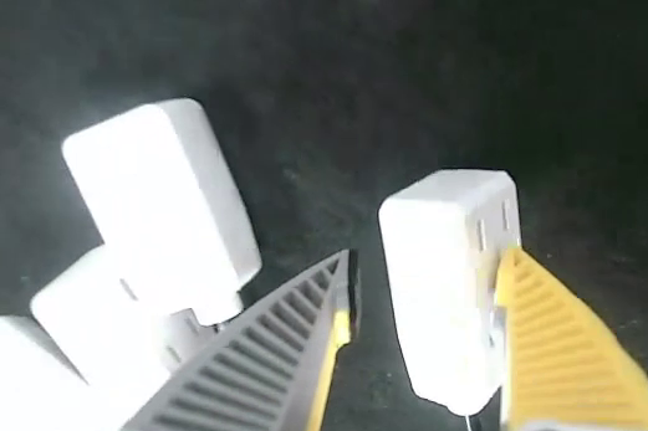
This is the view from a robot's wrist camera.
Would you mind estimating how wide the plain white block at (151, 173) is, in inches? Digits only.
1.3
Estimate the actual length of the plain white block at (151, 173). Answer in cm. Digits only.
5.8
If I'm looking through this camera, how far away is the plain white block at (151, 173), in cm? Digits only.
13.5
